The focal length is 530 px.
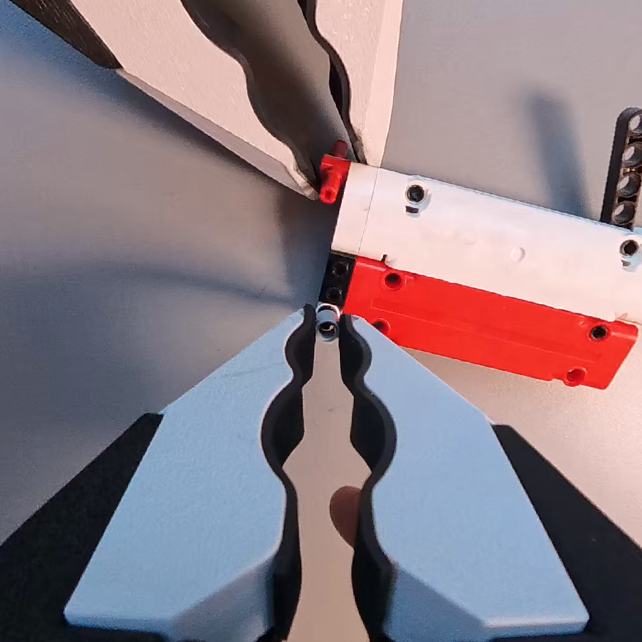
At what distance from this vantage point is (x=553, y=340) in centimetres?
16.0

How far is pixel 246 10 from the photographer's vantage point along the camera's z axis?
160 mm

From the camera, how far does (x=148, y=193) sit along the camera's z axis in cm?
16.5

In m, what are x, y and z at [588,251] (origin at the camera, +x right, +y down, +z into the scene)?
(0.076, -0.019, 0.152)

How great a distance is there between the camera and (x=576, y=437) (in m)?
0.184

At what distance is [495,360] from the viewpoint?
0.540 feet

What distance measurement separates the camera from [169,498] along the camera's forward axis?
7.8 cm

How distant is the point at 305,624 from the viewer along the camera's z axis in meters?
0.187

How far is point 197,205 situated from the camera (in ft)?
0.546

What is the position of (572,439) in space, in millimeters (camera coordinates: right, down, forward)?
(89, 43, 184)

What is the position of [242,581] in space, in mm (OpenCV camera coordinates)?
(-10, 33, 65)

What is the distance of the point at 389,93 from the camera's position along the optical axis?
140 millimetres
